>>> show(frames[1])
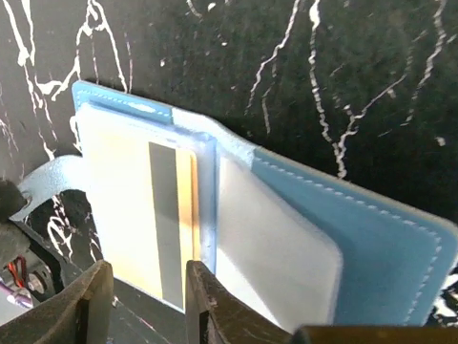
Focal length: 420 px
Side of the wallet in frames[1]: right.
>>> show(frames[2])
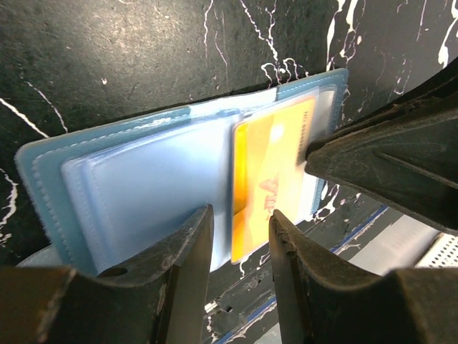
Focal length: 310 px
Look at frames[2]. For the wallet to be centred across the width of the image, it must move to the right.
